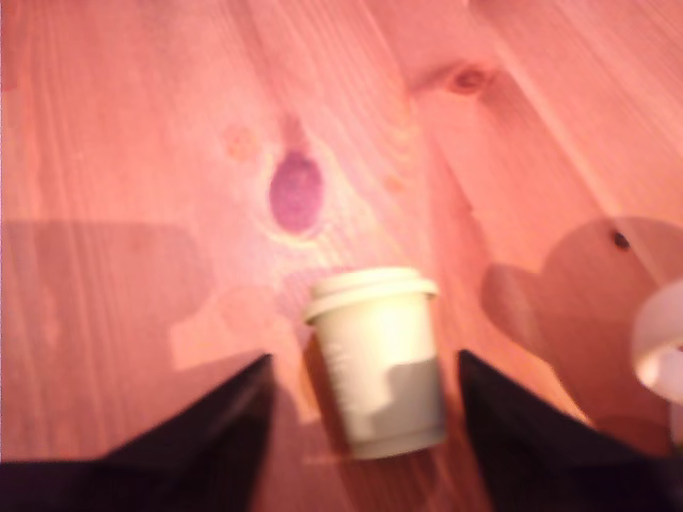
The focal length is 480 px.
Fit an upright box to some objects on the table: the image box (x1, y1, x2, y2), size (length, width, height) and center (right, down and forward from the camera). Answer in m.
- white cup with lid: [305, 268, 445, 459]; [0.041, 0.031, 0.036]; [0.008, 0.029, 0.122] m

